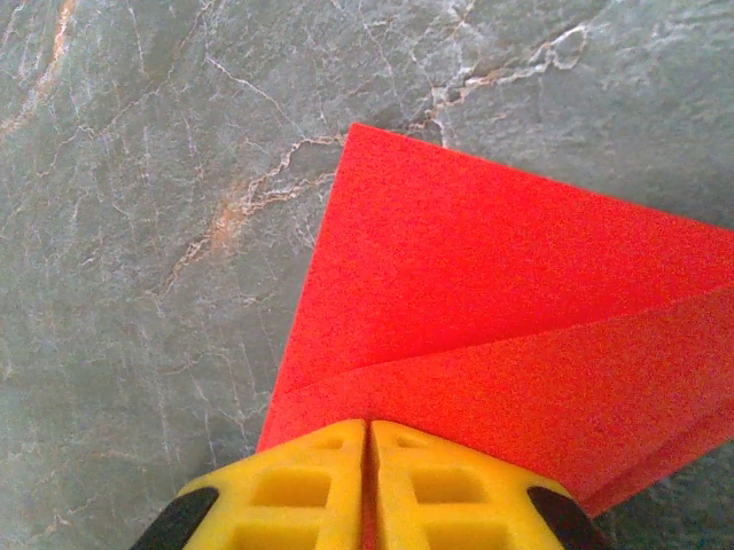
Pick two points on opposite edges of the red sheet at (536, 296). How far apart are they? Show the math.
Actual span ≈ 4.6 cm
Endpoints: (491, 454), (568, 186)
Span in the image = √((568 - 491)² + (454 - 186)²) = 279 px
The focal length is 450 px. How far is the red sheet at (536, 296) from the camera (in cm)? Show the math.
Distance = focal length × actual span / span in the image = 450 × 4.6 / 279 = 7.4 cm
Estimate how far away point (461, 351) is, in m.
0.078
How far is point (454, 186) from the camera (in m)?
0.080
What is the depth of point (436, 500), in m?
0.073
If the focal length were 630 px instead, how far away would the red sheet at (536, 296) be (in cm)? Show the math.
Distance = focal length × actual span / span in the image = 630 × 4.6 / 279 = 10.4 cm
